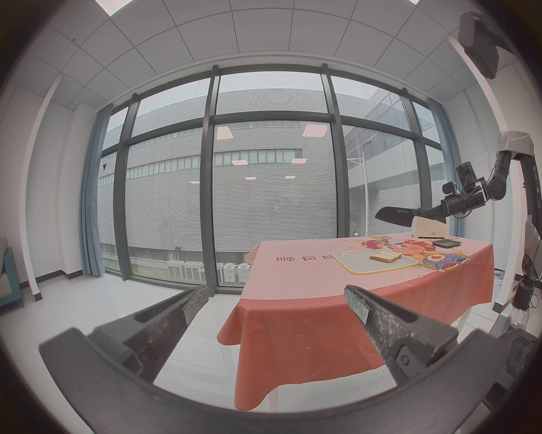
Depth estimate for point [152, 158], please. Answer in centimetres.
155.8
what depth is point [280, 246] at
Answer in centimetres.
69.7
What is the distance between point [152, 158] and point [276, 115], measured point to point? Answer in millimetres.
1685
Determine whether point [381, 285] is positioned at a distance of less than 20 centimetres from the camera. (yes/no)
no
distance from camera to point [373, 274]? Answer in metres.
0.328
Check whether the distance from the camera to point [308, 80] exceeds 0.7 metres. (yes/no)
yes
